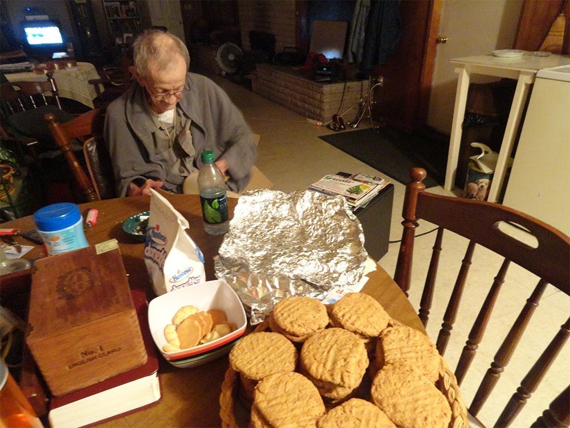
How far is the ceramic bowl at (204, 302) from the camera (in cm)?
64.2
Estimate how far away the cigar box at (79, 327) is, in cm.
51.6
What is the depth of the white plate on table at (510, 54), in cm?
225.0
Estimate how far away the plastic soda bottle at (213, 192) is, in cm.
94.4
